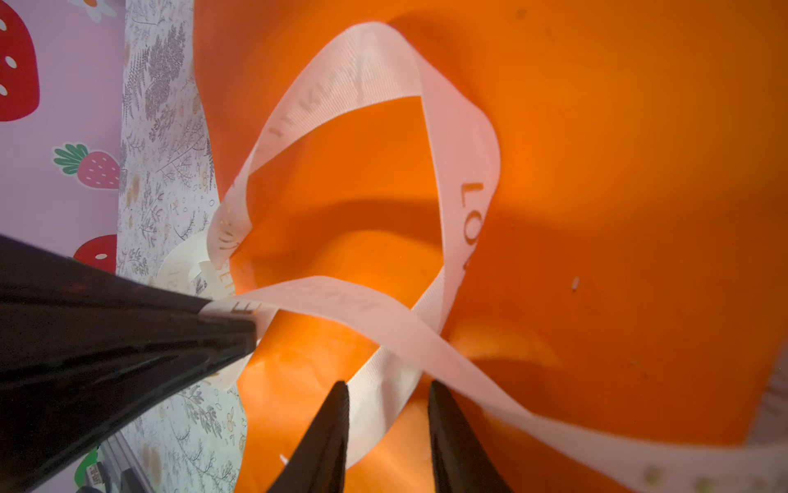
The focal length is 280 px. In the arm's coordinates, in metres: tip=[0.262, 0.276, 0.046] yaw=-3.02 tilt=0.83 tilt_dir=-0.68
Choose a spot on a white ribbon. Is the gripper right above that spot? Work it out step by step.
White ribbon: at (367, 69)
Going straight down, the gripper lands at: (389, 396)
Gap right in the picture ≈ 0.001 m
Gap up in the picture ≈ 0.106 m
Picture right, in the arm's axes = (cos(yaw), sin(yaw)) = (cos(-3.02), sin(-3.02)) = (-0.993, -0.121)
Picture up, in the arm's axes = (-sin(yaw), cos(yaw)) = (0.121, -0.993)
Move = gap right × picture right + gap up × picture up = 0.001 × (-0.993, -0.121) + 0.106 × (0.121, -0.993) = (0.012, -0.105) m
Target = tip + move = (0.262, 0.276) + (0.012, -0.105) = (0.274, 0.171) m
Distance to move = √(0.012² + (-0.105)²) = 0.106 m
Lined up (within 0.02 m)? 0.106 ≥ 0.02, so no
